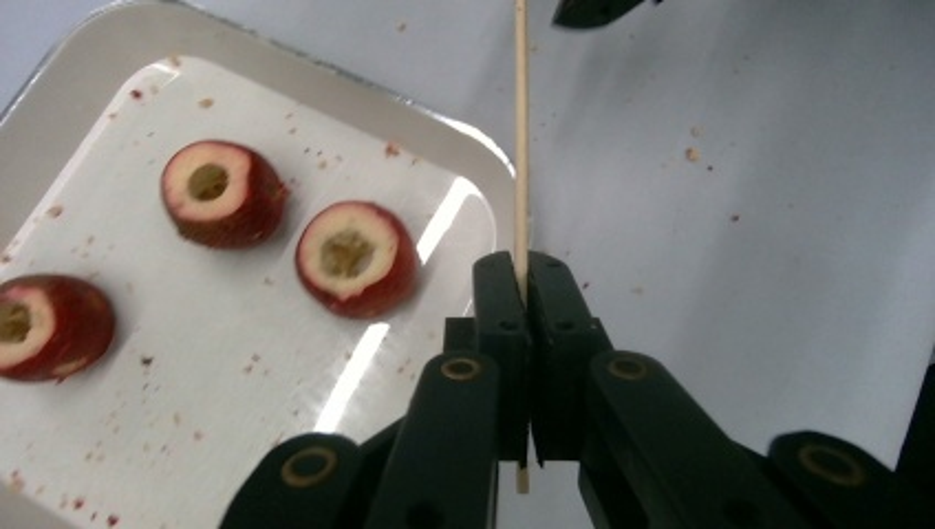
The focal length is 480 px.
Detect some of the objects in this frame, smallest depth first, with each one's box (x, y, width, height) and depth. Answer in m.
cored red apple: [0, 273, 115, 108], 0.120 m
cored red apple: [295, 201, 124, 116], 0.121 m
cored red apple: [161, 141, 128, 108], 0.128 m
white tray: [0, 4, 514, 523], 0.135 m

